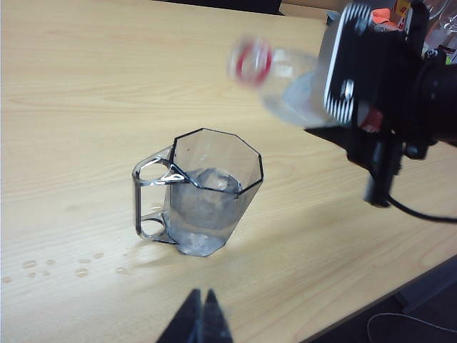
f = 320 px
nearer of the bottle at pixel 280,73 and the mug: The bottle
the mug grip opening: 97 millimeters
